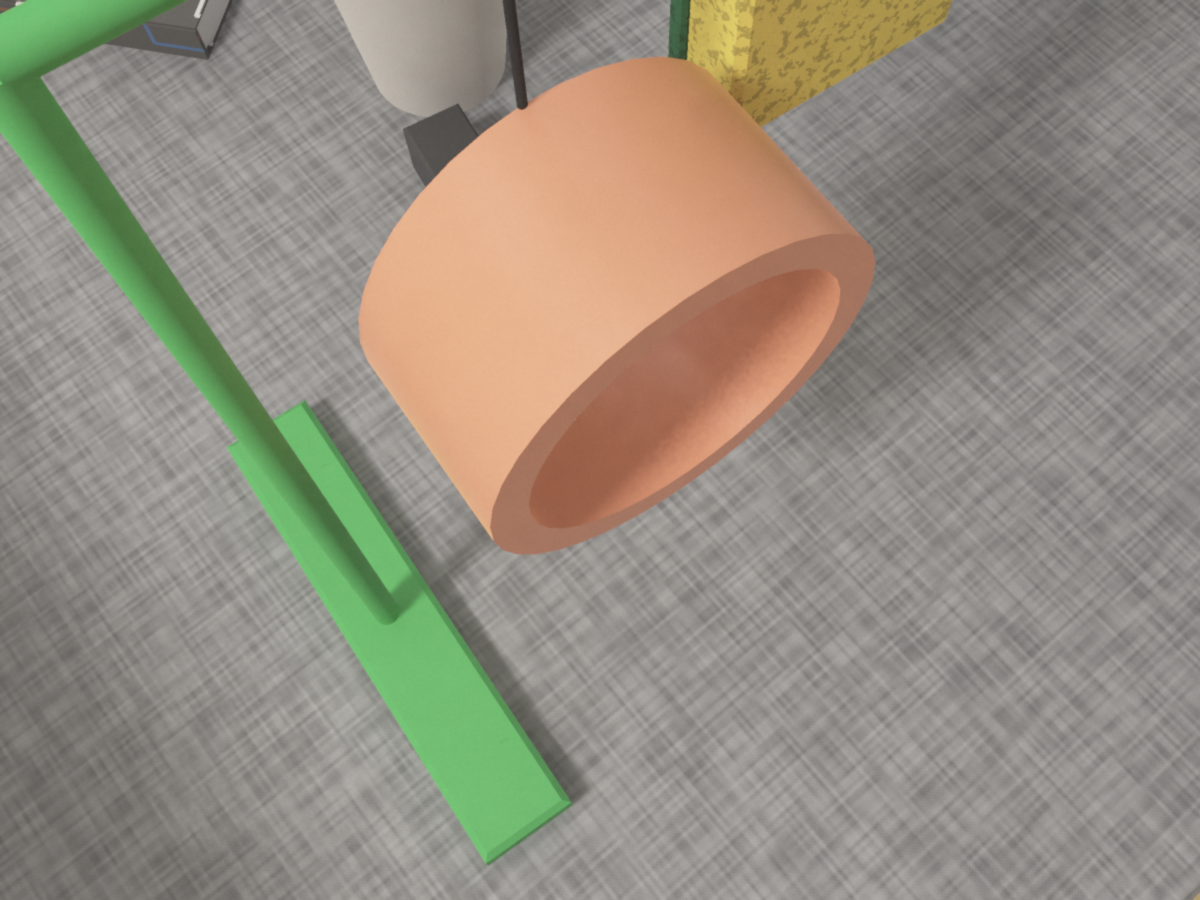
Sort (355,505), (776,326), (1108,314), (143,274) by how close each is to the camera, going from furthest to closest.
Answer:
(1108,314) > (355,505) > (776,326) > (143,274)

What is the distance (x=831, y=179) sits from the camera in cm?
45.1

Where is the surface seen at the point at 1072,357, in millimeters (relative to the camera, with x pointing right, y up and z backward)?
(163, 32, -420)

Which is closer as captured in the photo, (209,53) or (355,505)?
(355,505)

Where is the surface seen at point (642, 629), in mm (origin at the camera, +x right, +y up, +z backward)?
(14, -57, -388)

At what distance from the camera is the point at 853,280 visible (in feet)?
0.792

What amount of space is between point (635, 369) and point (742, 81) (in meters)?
0.070

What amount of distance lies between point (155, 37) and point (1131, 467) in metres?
0.393

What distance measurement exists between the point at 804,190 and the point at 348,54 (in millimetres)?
310

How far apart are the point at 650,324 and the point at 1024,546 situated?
24.1 centimetres

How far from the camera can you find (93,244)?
17.5 cm

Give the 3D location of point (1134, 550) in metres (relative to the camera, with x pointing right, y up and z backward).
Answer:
(0.173, -0.033, -0.394)

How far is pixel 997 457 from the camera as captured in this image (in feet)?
1.335

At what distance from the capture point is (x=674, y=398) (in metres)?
0.283

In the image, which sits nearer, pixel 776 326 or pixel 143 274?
pixel 143 274

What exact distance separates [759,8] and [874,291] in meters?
0.212

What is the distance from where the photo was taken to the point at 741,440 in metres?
0.284

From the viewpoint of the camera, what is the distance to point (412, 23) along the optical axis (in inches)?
16.10

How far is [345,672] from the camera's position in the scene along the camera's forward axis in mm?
385

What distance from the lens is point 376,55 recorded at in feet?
1.426

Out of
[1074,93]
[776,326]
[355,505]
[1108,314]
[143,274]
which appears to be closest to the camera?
[143,274]

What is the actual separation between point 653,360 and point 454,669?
13.6cm

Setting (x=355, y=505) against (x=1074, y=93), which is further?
(x=1074, y=93)
